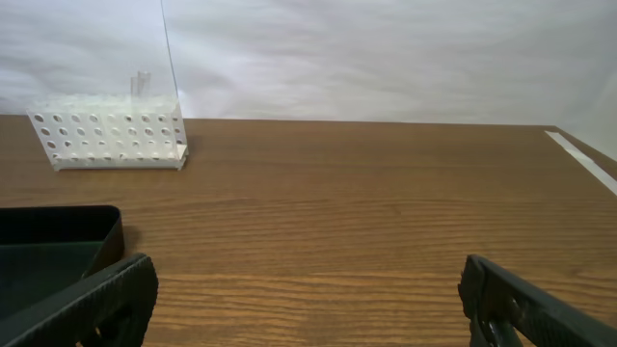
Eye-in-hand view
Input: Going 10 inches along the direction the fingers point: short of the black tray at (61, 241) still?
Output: no
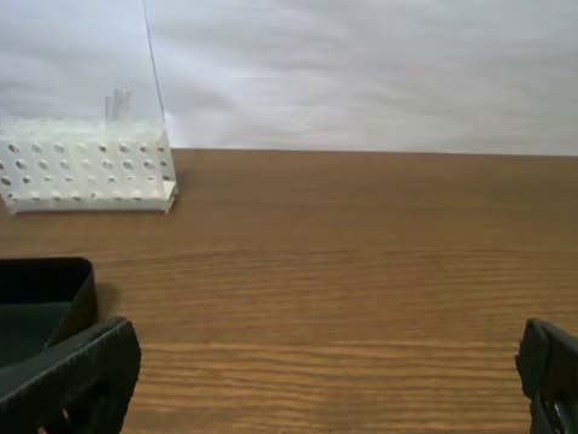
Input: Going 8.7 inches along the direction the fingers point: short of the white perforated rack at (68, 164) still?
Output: yes
